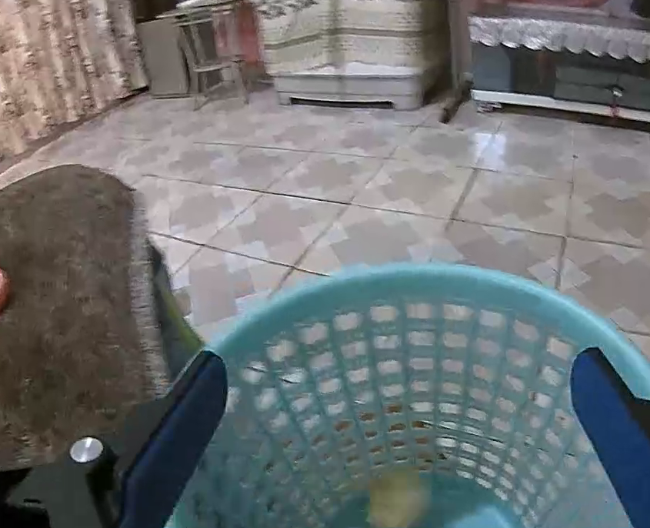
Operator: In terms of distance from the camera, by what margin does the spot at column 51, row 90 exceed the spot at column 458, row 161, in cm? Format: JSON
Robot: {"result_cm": 85}
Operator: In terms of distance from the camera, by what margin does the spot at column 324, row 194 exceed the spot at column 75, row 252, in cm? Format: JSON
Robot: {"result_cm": 105}
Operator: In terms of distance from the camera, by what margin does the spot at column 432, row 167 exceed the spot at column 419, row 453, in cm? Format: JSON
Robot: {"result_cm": 110}
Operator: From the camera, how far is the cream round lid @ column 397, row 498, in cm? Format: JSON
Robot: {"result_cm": 38}
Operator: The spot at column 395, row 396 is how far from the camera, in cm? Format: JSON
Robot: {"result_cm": 33}
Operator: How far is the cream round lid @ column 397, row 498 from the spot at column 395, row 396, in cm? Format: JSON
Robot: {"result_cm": 12}
